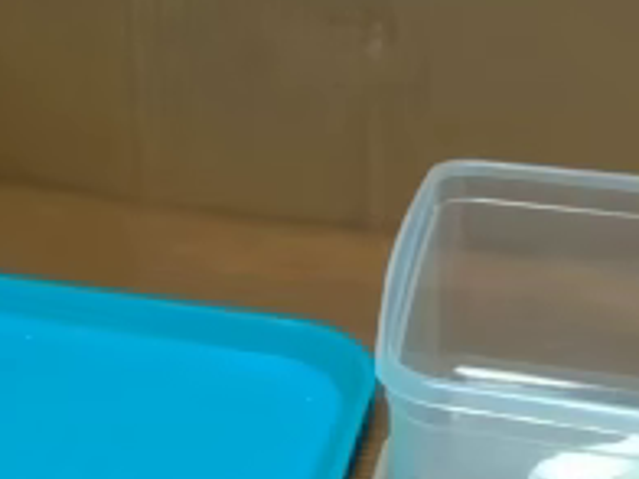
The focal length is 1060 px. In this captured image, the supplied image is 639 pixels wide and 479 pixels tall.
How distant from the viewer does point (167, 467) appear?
41.8 centimetres

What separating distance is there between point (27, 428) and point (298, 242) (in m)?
0.235

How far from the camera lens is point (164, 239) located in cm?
63.1

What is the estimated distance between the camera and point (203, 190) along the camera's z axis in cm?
67.2

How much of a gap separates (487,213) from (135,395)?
0.567 feet

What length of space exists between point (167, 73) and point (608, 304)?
314 mm

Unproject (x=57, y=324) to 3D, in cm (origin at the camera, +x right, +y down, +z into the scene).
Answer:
(-13.0, 4.2, 52.3)

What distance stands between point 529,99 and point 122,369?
27.1 cm

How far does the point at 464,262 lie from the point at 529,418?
7.04 inches

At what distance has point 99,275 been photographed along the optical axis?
0.586 metres

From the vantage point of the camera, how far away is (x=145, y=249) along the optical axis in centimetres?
61.6

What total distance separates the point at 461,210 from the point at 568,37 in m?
0.177

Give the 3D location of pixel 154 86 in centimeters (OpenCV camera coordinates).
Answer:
(-10.1, -9.4, 65.2)

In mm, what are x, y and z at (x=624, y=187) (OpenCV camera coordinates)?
(126, -21, 438)

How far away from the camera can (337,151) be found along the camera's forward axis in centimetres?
63.7

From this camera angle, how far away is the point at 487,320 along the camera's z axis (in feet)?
1.554

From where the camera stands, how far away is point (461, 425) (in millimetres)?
293

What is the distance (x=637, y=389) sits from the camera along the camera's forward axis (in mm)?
467
